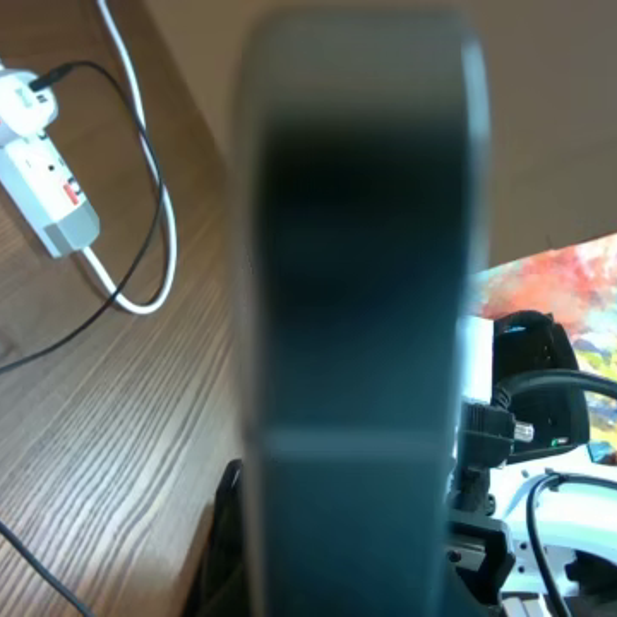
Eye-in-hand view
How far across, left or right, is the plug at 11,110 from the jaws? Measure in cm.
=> Close to 25.7 centimeters left.
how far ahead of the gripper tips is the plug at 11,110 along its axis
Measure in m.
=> Approx. 0.366 meters.
